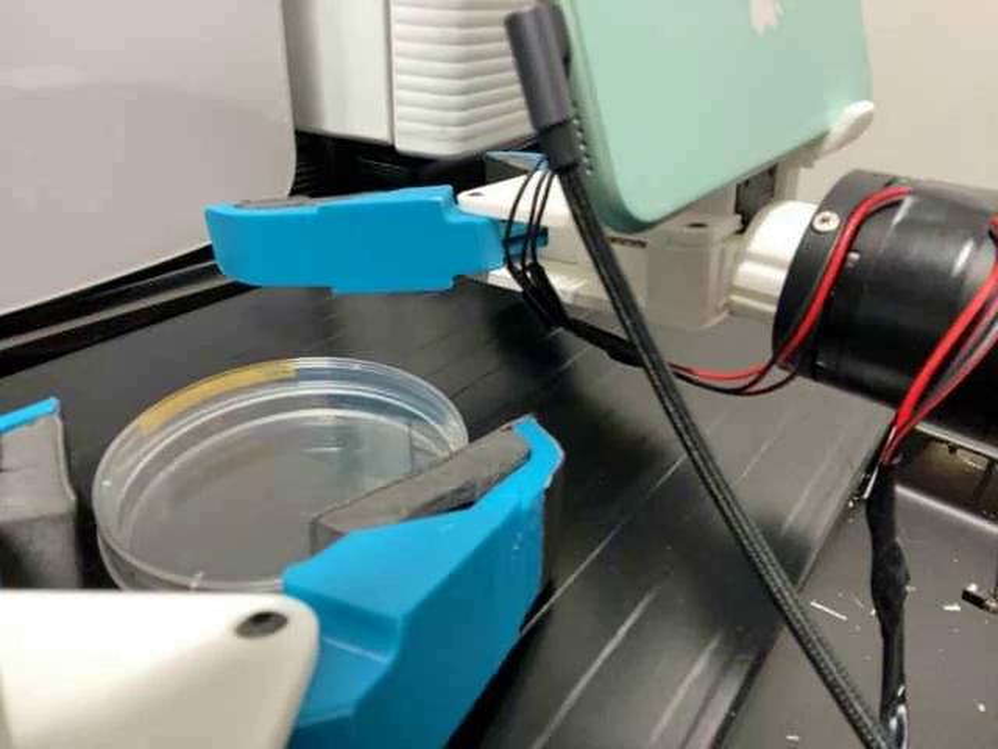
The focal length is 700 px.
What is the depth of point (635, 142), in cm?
12.3
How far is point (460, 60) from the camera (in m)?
0.33
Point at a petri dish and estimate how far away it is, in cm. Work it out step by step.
Location: (226, 492)
Opposite edges: (107, 570), (390, 367)
Apparent size = √((390 − 107)² + (570 − 367)²) = 348 px
True size ≈ 9.1 cm
Depth = focal length × true size ÷ apparent size = 700 × 9.1 ÷ 348 = 18.3 cm
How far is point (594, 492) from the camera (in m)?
0.20
